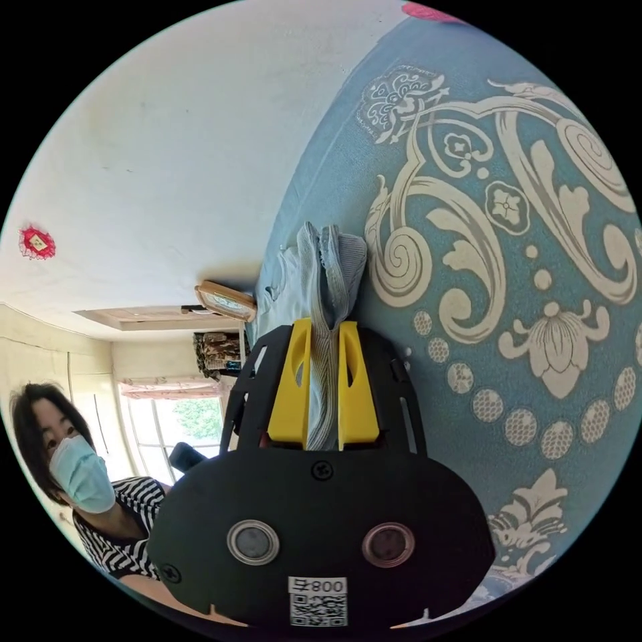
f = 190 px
Looking from the camera, how much further away is the surface at column 165, row 405 than the surface at column 399, row 245? Tell me briefly. Answer: The surface at column 165, row 405 sits 261.2 centimetres further back.
Tell me the distance from the viewpoint to the surface at column 429, row 246. Tell me briefly. Answer: Roughly 12.5 centimetres from the viewpoint.
Let me know the depth of the surface at column 436, row 334. Tell me briefly. Answer: That's 12.6 centimetres.
Distance, the surface at column 180, row 299 to the surface at column 429, row 246? Tell me briefly. Answer: Around 156.3 centimetres.
Estimate the camera's range to the surface at column 477, row 289. Tell me briefly. Answer: I'd say 9.4 centimetres.
Find the depth of the surface at column 354, row 202. Tell me briefly. Answer: I'd say 19.9 centimetres.
Between the surface at column 477, row 289 and the surface at column 354, row 202, what's the distance? Tell me briefly. Answer: approx 17.7 centimetres
